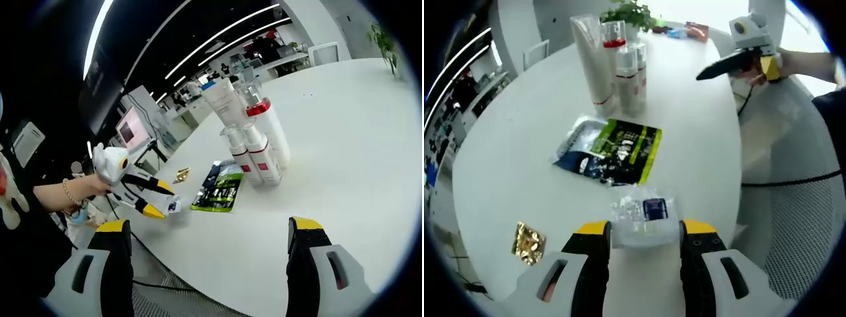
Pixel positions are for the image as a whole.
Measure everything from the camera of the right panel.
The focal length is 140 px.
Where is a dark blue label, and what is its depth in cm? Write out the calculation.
Location: (647, 216)
Endpoints: (643, 210), (666, 207)
Size in pixels = sqrt((666 - 643)^2 + (210 - 207)^2) = 23 px
Physical size: about 2.2 cm
Depth = focal length * physical size / size in pixels = 140 * 2.2 / 23 = 13.4 cm
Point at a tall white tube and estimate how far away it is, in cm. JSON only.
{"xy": [589, 62], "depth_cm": 15.8}
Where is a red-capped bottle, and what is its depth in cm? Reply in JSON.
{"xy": [614, 41], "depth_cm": 17.1}
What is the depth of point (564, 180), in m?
0.189
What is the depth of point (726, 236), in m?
0.138
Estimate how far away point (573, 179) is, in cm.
19.0
